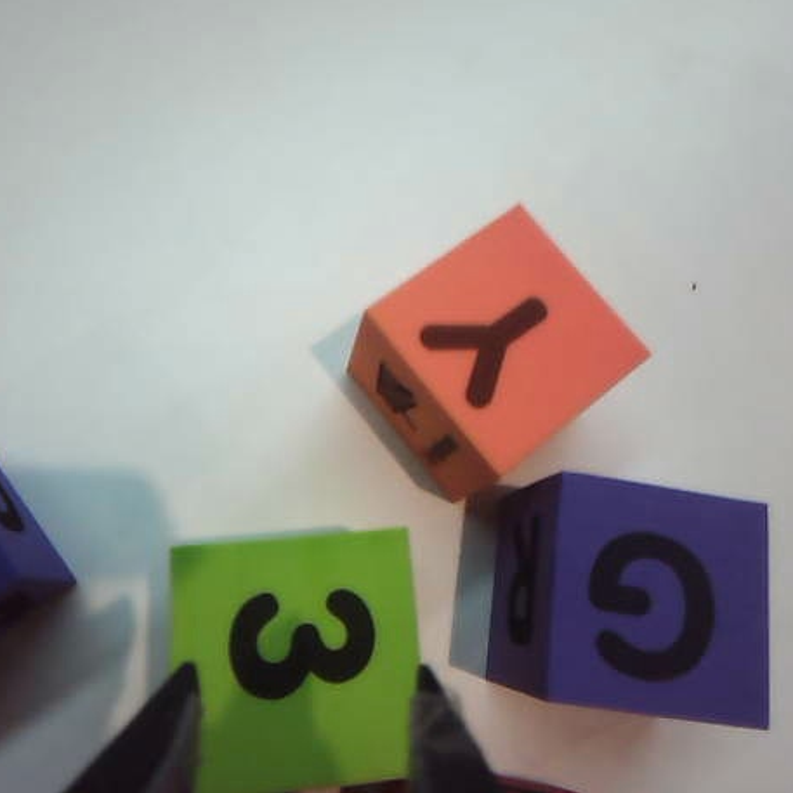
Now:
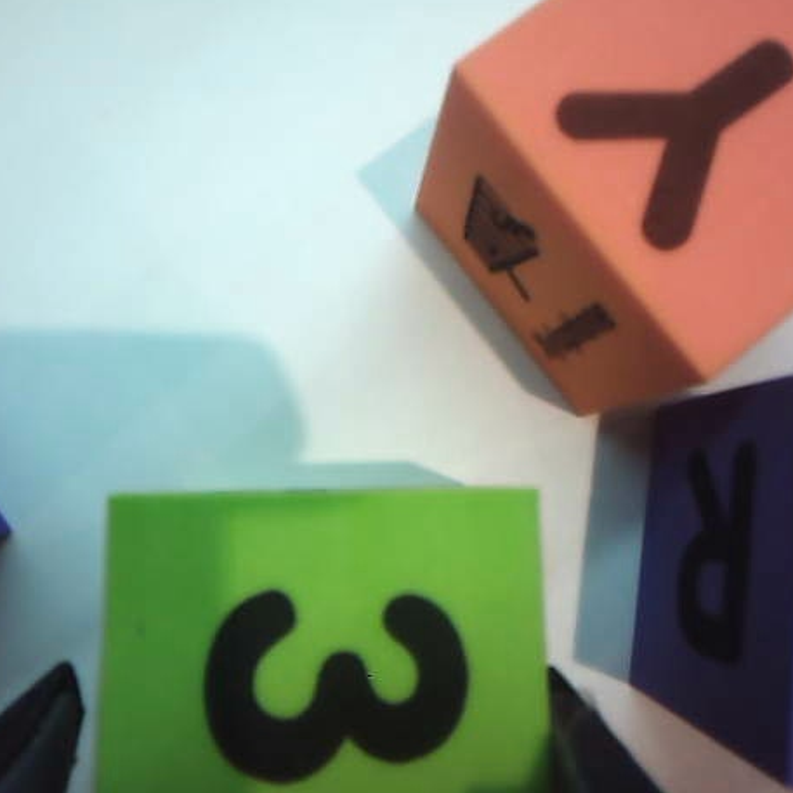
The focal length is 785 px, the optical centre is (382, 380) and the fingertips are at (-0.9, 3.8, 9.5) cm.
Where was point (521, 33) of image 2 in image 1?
[401, 294]
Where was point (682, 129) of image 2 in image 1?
[486, 344]
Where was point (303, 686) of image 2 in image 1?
[284, 644]
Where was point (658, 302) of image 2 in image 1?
[473, 435]
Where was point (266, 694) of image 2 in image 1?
[264, 650]
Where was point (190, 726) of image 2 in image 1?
[222, 671]
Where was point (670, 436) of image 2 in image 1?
[506, 517]
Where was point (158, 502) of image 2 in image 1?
[198, 548]
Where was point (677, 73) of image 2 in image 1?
[484, 315]
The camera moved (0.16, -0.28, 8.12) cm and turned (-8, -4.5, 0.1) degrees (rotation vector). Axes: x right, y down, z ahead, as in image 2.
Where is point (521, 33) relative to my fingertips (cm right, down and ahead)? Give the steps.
Match in image 1: (401, 294)
Lens distortion: small
With the camera's turn undone = (401, 294) rotated by (8, 4.5, -0.1) degrees = (464, 180)
Parallax in y = 180 − 33 = 147 px
Pixels from centre = 180 − 380 = -200 px
Depth = (focal length × move down − pixels from centre × move ahead) ÷ parallax = (785 × (-0.28) − (-200) × 8.12) ÷ 147 = (-219.8 − (-1624)) ÷ 147 = 1404.2 ÷ 147 = 9.6 cm
Right of the camera = (x − centre x) × depth ÷ focal length = (521 − 382) × 9.6 ÷ 785 = 1.7 cm
Down from the camera = (y − centre y) × depth ÷ focal length = (33 − 380) × 9.6 ÷ 785 = -4.2 cm
Offset = (right, down, depth) − fingertips = (1.7, -4.2, 9.6) − (-0.9, 3.8, 9.5) = (2.6, -8.0, 0.1) cm
Would the fingertips close on that exact spot? no
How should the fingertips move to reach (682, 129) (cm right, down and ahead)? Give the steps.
Match in image 1: (486, 344)
Lens distortion: small
With the camera's turn undone = (486, 344) rotated by (8, 4.5, -0.1) degrees = (552, 231)
Parallax in x = 552 − 682 = -130 px
Pixels from centre = 552 − 382 = 170 px
Depth = (focal length × move right − pixels from centre × move ahead) ÷ parallax = (785 × 0.16 − 170 × 8.12) ÷ (-130) = (125.6 − 1380.4) ÷ (-130) = -1254.8 ÷ (-130) = 9.7 cm
Right of the camera = (x − centre x) × depth ÷ focal length = (682 − 382) × 9.7 ÷ 785 = 3.7 cm
Down from the camera = (y − centre y) × depth ÷ focal length = (129 − 380) × 9.7 ÷ 785 = -3.1 cm
Offset = (right, down, depth) − fingertips = (3.7, -3.1, 9.7) − (-0.9, 3.8, 9.5) = (4.6, -6.9, 0.2) cm
Would the fingertips close on that exact spot? no
